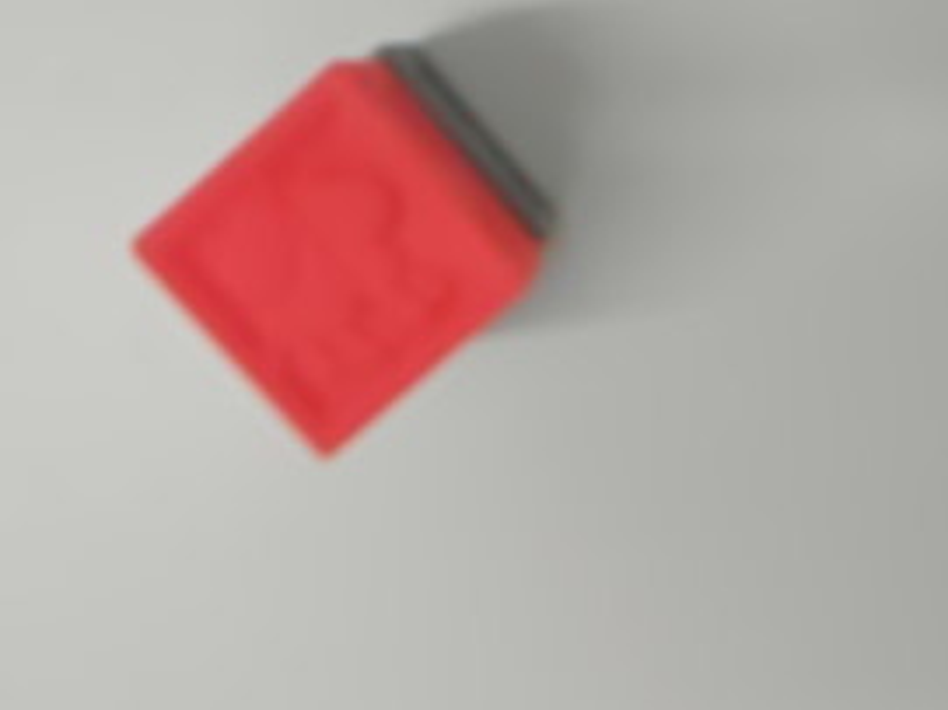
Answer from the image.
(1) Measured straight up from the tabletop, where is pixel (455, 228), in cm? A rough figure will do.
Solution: Approx. 10 cm.
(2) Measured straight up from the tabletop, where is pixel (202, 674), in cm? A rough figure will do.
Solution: Approx. 0 cm.
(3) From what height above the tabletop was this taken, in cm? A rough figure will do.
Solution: Approx. 44 cm.
